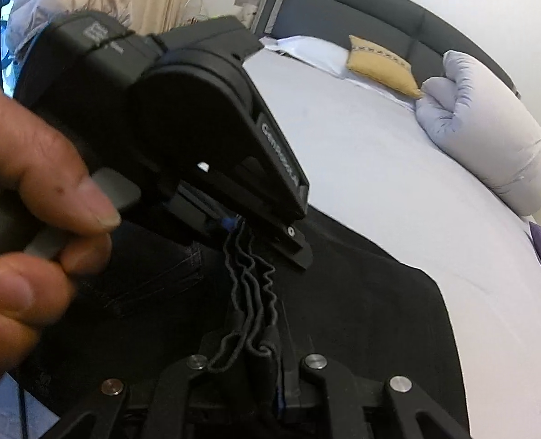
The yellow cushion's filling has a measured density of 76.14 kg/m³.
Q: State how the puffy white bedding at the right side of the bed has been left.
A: It is rolled or bundled up rather than spread out.
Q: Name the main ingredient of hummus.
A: Chickpeas
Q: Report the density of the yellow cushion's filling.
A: 76.14 kg/m³
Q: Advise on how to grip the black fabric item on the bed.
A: Pinch a raised fold of the cloth firmly between the jaws and lift it slowly.
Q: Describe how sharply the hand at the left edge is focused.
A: Slightly blurry
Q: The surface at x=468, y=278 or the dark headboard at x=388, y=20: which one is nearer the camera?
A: The surface at x=468, y=278
